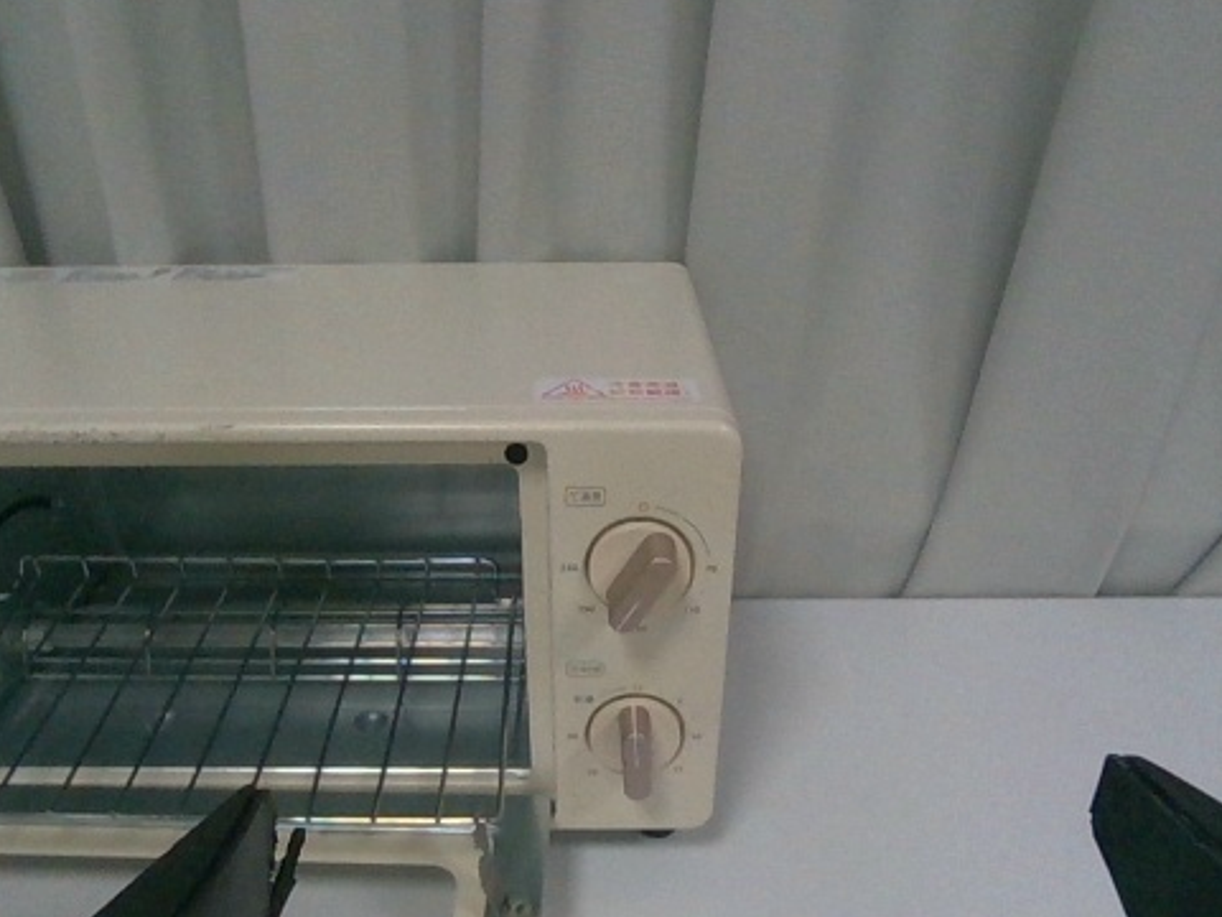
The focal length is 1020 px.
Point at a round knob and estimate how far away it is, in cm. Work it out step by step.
Pixel: (640, 564)
Endpoints: (597, 590), (689, 547)
Size in the image = sqrt((689 - 597)**2 + (590 - 547)**2) = 102 px
Actual size ~ 3.5 cm
Distance from the camera = focal length * actual size / size in the image = 1020 * 3.5 / 102 = 35.0 cm
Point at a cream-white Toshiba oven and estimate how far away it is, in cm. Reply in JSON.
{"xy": [123, 546], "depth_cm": 52.9}
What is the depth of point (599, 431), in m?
0.319
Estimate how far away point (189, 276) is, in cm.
46.3
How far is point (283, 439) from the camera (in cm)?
32.2
